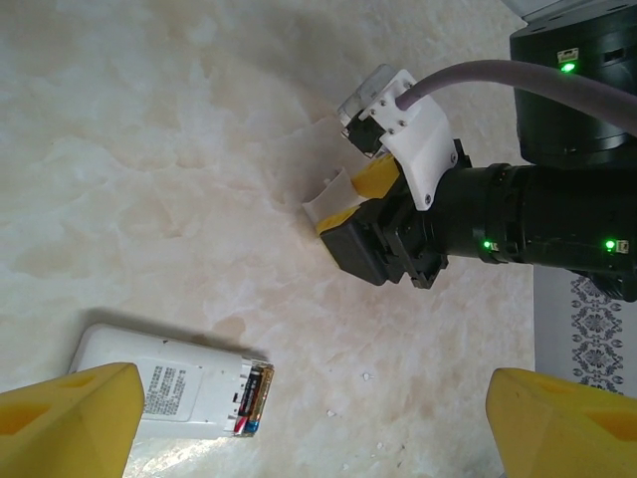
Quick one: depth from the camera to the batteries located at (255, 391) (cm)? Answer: 26.4
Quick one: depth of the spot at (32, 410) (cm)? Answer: 7.0
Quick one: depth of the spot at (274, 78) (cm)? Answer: 29.6
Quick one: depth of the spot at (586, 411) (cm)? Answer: 6.9
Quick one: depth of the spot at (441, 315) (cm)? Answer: 45.3
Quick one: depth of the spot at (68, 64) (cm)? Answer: 20.5
